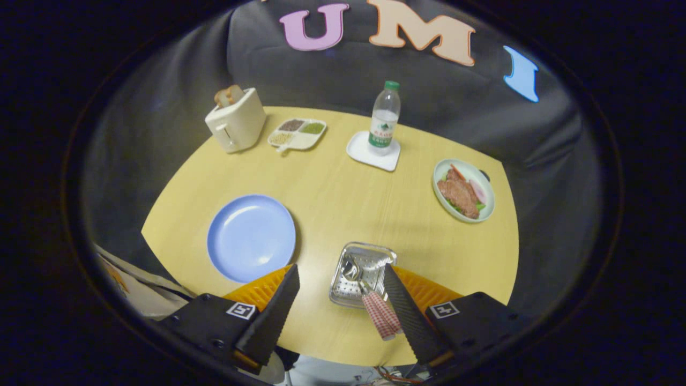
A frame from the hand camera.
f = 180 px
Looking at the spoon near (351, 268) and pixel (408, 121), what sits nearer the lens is the spoon near (351, 268).
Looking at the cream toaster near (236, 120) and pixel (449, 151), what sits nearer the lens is the cream toaster near (236, 120).
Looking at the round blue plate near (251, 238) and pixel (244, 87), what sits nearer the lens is the round blue plate near (251, 238).
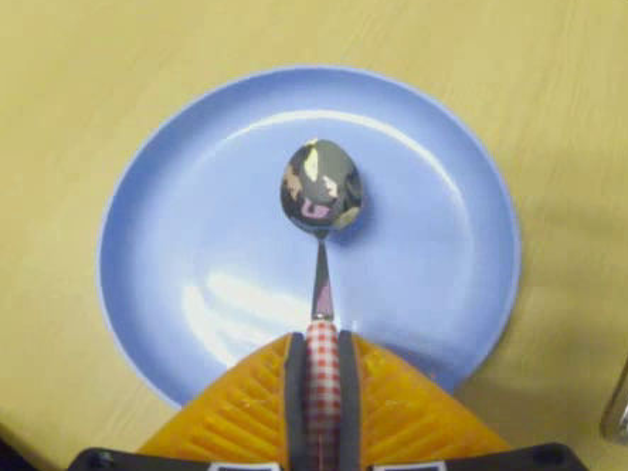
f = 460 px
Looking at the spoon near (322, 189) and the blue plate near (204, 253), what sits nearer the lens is the spoon.
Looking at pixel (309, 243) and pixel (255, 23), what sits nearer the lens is pixel (309, 243).
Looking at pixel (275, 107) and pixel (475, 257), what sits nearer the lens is pixel (475, 257).
